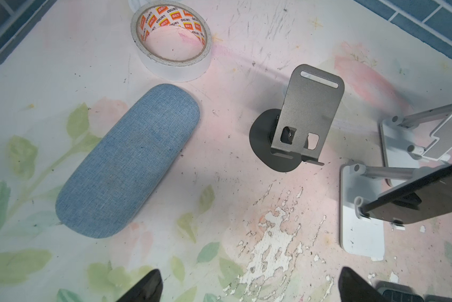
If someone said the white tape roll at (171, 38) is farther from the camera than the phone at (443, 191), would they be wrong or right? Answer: Right.
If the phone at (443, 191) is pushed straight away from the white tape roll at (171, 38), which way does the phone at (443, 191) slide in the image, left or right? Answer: Right.
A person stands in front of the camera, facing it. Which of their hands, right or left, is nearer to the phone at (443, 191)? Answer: Left.
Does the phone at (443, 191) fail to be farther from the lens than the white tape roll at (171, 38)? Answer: Yes.
